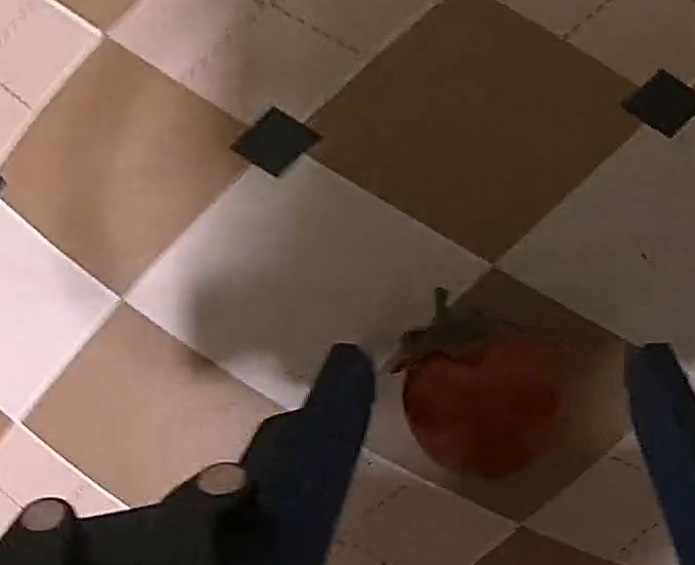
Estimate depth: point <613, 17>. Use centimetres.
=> 11.7 centimetres
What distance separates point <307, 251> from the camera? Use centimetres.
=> 13.2 centimetres
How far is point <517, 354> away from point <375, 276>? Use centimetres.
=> 3.3 centimetres
